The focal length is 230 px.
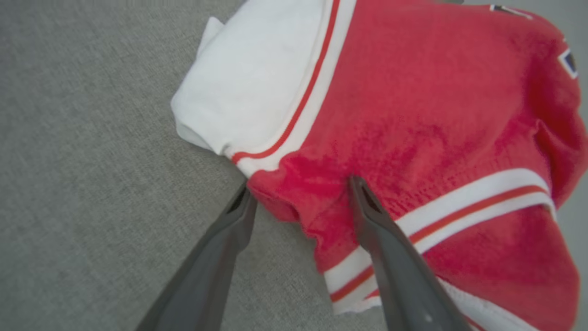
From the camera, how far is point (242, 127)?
0.110 m

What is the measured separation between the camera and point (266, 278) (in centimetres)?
12.5

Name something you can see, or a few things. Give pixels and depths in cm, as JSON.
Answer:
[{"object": "garment", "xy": [413, 91], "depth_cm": 10.9}]

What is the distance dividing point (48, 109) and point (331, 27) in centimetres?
15.0

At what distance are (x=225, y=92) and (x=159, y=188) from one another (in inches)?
2.37

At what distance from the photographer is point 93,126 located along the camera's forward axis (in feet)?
0.367

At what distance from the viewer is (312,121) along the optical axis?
0.113m

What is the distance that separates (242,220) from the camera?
8.4 centimetres

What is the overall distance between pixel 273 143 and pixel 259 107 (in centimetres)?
1.9

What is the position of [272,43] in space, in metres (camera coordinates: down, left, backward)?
(-0.061, 0.011, -0.115)

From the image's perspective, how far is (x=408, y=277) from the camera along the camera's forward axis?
0.207 feet

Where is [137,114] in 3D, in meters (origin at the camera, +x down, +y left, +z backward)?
(-0.027, 0.084, -0.120)

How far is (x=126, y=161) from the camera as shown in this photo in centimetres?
11.4

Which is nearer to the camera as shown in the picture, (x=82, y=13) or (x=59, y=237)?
(x=59, y=237)

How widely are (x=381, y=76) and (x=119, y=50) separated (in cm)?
14.3

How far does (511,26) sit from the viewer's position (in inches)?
4.17
